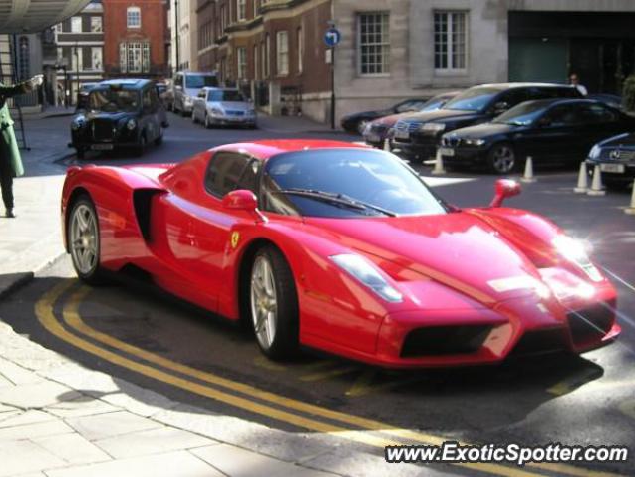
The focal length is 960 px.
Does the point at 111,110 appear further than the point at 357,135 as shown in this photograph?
No

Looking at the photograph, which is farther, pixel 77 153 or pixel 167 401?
pixel 77 153

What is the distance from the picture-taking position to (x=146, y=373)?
547cm

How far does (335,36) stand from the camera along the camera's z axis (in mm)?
33250

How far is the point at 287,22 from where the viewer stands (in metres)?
44.8

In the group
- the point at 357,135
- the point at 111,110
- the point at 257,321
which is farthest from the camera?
the point at 357,135

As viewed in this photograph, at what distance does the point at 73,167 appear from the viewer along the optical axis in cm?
855

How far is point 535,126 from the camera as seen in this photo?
1890 cm

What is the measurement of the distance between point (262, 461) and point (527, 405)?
1.54 m

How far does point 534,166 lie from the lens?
1931cm

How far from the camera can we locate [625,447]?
4183 millimetres

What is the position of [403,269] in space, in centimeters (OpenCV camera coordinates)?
(46, 17, 516)

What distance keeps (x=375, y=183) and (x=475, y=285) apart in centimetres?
144

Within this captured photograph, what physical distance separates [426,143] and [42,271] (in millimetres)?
13348

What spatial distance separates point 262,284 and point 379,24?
32893 mm

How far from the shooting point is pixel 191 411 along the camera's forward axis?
468cm

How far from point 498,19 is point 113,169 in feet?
105

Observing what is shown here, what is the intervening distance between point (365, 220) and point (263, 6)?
41.9m

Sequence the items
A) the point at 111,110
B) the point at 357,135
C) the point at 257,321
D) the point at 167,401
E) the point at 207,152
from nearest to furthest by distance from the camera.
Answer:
the point at 167,401 < the point at 257,321 < the point at 207,152 < the point at 111,110 < the point at 357,135

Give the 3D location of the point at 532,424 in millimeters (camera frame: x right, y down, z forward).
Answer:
(1020, 881, 4539)

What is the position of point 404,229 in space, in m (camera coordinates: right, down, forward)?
(0.51, -0.06, 5.64)

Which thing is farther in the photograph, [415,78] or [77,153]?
[415,78]

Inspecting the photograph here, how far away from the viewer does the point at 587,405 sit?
4.82 m
